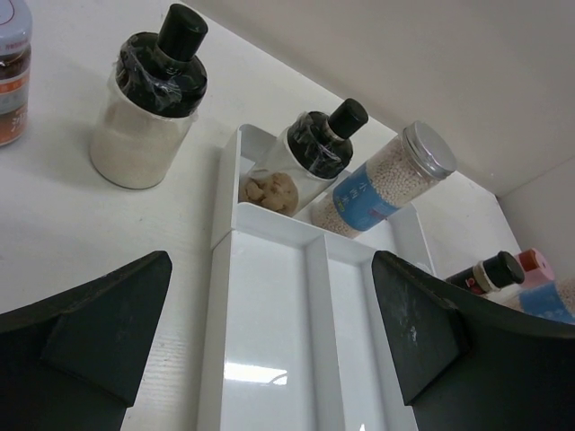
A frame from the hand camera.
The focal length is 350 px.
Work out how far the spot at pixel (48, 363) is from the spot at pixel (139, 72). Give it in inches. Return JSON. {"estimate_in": 7.4}
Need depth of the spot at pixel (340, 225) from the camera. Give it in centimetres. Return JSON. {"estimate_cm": 37.1}
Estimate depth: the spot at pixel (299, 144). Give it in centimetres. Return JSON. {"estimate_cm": 28.7}
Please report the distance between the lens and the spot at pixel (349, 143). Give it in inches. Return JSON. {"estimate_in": 12.0}
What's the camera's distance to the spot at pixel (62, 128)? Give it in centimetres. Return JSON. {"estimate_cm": 28.6}
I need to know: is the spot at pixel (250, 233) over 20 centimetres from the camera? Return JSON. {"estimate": true}
